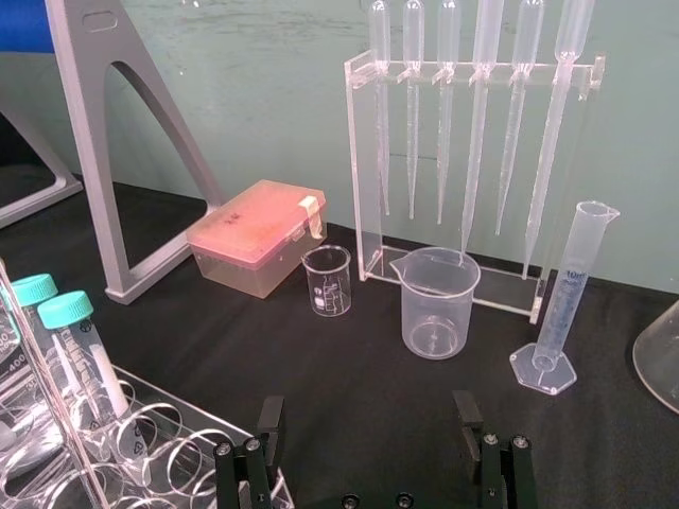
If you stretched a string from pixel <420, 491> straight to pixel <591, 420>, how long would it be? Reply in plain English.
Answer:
It's about 0.121 meters.
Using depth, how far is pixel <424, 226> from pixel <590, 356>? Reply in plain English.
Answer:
Just about 0.429 meters.
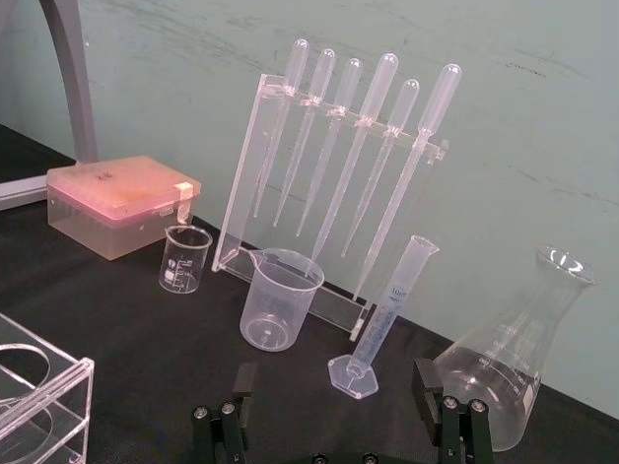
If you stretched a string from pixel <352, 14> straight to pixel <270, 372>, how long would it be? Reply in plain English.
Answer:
It's about 0.521 meters.
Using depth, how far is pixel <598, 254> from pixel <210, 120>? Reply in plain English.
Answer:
Just about 0.669 meters.
